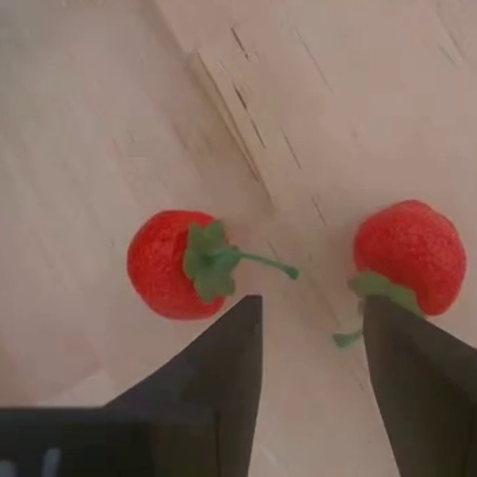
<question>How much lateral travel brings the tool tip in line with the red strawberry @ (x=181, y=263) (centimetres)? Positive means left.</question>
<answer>+4.1</answer>
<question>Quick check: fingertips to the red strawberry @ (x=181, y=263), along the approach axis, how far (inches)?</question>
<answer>1.4</answer>
